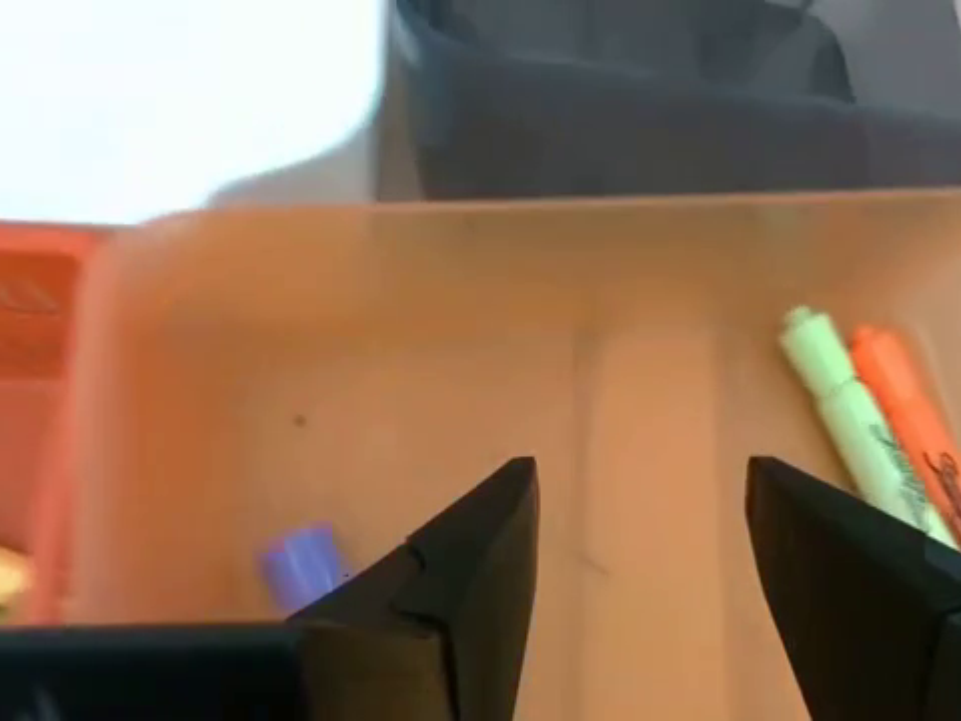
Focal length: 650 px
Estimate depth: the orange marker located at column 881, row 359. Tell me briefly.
It's about 21.5cm away.
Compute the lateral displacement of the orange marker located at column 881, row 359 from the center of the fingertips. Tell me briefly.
It comes to 9.0cm to the right.
